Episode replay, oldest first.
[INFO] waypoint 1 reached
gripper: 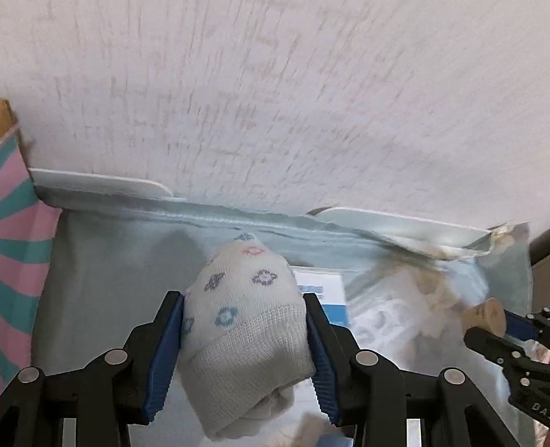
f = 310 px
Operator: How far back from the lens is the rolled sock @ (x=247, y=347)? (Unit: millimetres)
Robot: Depth: 94 mm.
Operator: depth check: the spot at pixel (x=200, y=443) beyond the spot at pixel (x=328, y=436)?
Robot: no
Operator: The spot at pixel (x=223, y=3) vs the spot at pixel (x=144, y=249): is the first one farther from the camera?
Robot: no
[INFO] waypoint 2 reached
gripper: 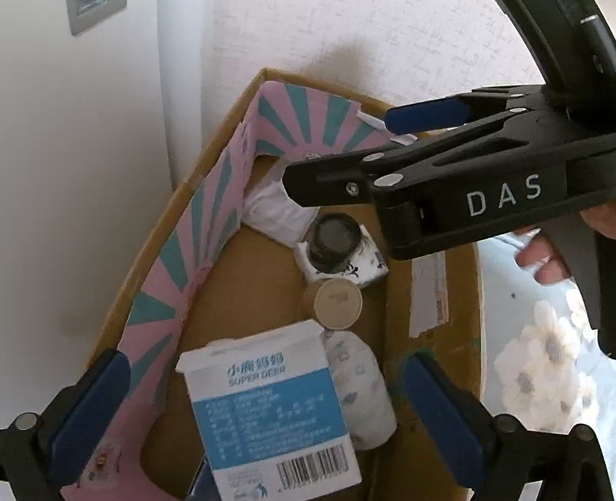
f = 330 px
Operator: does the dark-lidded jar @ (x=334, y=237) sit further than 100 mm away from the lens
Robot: yes
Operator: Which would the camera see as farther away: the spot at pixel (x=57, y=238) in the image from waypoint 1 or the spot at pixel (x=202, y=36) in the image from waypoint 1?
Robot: the spot at pixel (x=57, y=238) in the image from waypoint 1
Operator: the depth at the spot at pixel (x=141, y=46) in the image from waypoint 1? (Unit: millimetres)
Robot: I'd say 108 mm.
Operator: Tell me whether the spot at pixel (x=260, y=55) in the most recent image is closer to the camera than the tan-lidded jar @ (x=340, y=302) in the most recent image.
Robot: no
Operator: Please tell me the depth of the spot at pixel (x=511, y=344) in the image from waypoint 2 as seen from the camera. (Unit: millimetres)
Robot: That's 311 mm.
